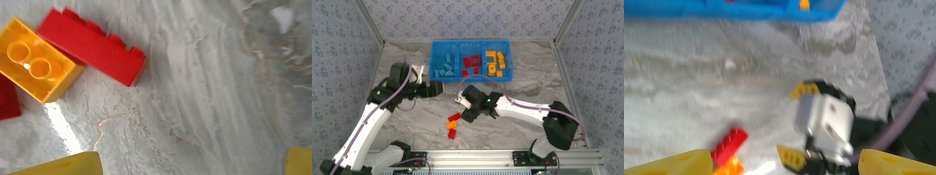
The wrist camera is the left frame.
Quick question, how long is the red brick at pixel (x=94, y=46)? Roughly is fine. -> 6 centimetres
